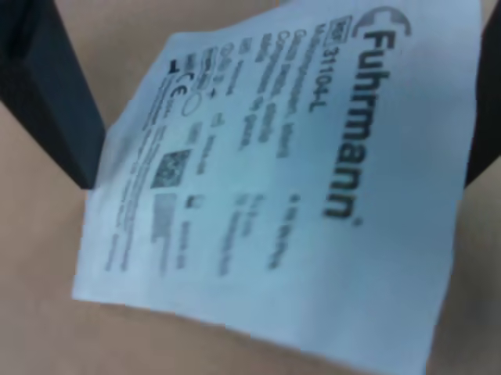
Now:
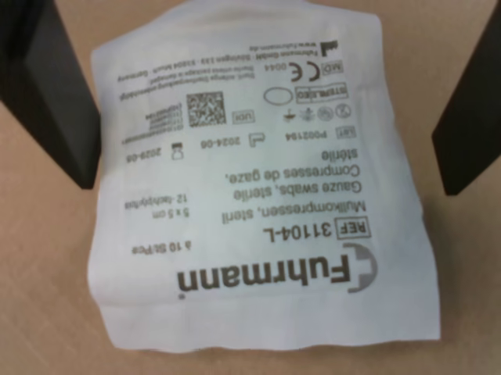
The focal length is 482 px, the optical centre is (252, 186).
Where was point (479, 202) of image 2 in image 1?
out of view
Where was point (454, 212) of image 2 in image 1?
out of view
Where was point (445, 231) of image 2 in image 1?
out of view
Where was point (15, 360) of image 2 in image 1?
out of view
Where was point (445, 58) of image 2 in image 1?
out of view
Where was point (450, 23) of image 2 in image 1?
out of view
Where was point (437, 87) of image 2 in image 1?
out of view
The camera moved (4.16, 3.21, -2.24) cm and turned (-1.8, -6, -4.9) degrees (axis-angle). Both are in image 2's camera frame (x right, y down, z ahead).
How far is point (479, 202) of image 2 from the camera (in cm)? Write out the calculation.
Match in image 1: out of view, so can't triangulate
Depth by eye ≈ 13.6 cm
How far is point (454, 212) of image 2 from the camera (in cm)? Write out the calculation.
Match in image 1: out of view, so can't triangulate
Depth by eye ≈ 13.5 cm
